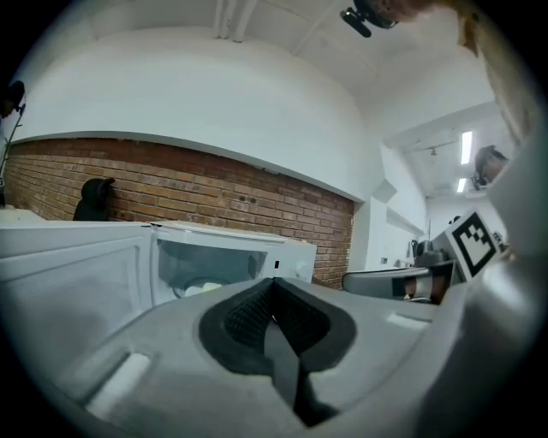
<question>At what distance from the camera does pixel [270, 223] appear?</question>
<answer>0.869 m</answer>
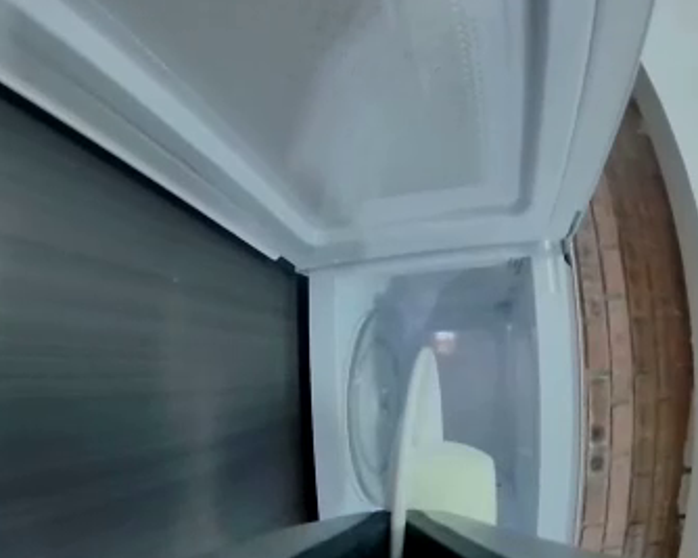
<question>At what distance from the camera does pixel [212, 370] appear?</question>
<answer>0.221 m</answer>
